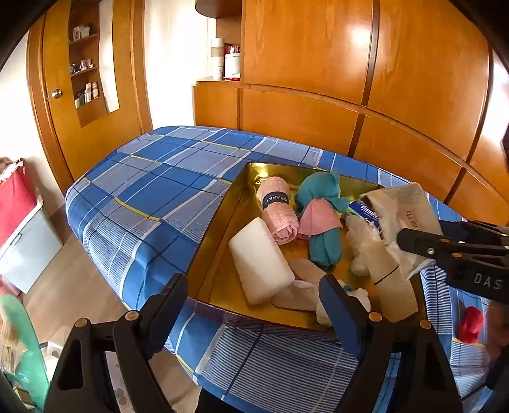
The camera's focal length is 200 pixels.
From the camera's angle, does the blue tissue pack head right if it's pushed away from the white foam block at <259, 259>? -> yes
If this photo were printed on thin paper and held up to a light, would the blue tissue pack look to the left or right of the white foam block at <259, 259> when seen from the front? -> right
